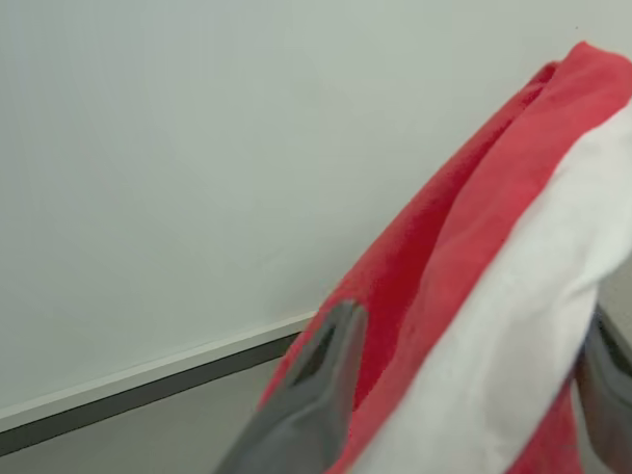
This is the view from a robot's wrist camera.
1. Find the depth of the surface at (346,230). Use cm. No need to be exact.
84
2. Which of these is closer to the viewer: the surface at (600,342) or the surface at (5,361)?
surface at (600,342)
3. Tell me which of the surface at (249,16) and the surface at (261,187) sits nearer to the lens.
surface at (249,16)
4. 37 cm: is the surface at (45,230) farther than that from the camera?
yes
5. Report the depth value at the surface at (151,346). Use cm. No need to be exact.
75
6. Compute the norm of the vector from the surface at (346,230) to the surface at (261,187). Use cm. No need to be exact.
17
